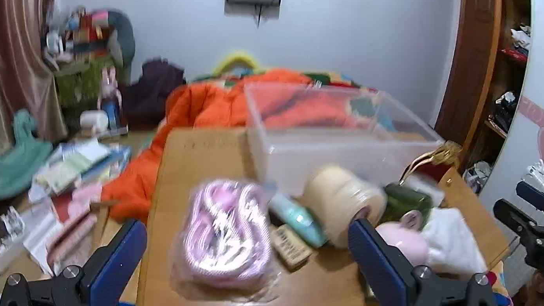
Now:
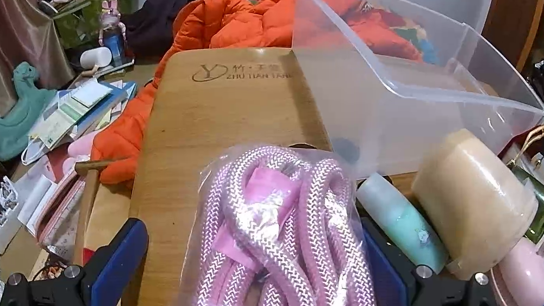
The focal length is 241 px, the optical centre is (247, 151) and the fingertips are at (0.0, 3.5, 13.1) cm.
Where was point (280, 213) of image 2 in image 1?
[227, 207]
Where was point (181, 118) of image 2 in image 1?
[177, 169]
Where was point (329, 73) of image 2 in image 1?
[257, 144]
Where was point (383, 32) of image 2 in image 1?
[324, 108]
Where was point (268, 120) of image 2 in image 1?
[227, 171]
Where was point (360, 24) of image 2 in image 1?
[304, 103]
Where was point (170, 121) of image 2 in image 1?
[171, 170]
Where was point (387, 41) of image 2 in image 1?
[321, 115]
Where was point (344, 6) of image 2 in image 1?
[287, 95]
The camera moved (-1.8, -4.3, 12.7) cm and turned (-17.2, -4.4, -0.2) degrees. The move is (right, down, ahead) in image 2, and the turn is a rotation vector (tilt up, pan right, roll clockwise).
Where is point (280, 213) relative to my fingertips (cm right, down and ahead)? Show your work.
In image 1: (227, 207)
Lens distortion: small
Corrected for the turn = (227, 207) rotated by (17.2, 4.4, 0.2) degrees = (246, 134)
Disparity in y = 134 - 213 = -79 px
Pixels from centre = 134 - 151 = -17 px
Depth = (focal length · move down - pixels from centre · move ahead) / disparity = (241 · (-4.3) - (-17) · 12.7) / (-79) = (-1036.3 - (-215.9)) / (-79) = -820.4 / (-79) = 10.4 cm
Right of the camera = (x - centre x) · depth / focal length = (280 - 247) · 10.4 / 241 = 1.4 cm
Down from the camera = (y - centre y) · depth / focal length = (213 - 151) · 10.4 / 241 = 2.7 cm
From the fingertips = (right, down, depth) - fingertips = (1.4, 2.7, 10.4) - (0.0, 3.5, 13.1) = (1.4, -0.8, -2.7) cm
Is that point where the fingertips would close? maybe
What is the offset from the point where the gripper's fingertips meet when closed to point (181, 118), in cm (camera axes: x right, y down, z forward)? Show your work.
In image 1: (177, 169)
Lens distortion: small
Corrected for the turn = (177, 169) rotated by (17.2, 4.4, 0.2) degrees = (195, 96)
Disparity in y = 96 - 118 = -22 px
Pixels from centre = 96 - 151 = -55 px
Depth = (focal length · move down - pixels from centre · move ahead) / disparity = (241 · (-4.3) - (-55) · 12.7) / (-22) = (-1036.3 - (-698.5)) / (-22) = -337.8 / (-22) = 15.4 cm
Right of the camera ≈ -4.4 cm
Down from the camera ≈ -2.2 cm
From the fingertips = (right, down, depth) - fingertips = (-4.4, -2.2, 15.4) - (0.0, 3.5, 13.1) = (-4.4, -5.7, 2.3) cm
Is that point where the fingertips would close? no
